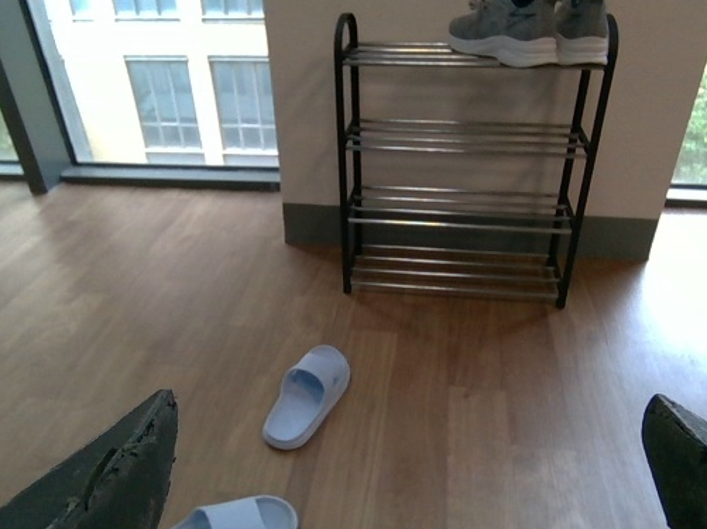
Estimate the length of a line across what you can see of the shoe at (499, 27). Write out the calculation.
Actual size ≈ 18.5 cm
Opposite edges: (449, 27), (553, 27)
Apparent size = 553 - 449 = 104 px
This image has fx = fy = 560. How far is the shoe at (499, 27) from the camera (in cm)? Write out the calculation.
Distance = focal length · actual size / apparent size = 560 · 18.5 / 104 = 99.6 cm
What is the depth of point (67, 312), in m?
1.161
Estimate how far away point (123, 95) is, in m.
1.771
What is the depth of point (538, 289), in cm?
122.6
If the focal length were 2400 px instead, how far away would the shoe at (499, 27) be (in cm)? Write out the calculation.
Distance = focal length · actual size / apparent size = 2400 · 18.5 / 104 = 426.9 cm
